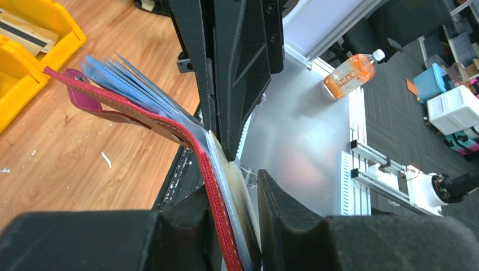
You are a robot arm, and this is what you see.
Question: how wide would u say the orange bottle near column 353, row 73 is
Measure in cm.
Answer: 9.2 cm.

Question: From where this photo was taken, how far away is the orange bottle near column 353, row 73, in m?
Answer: 0.779 m.

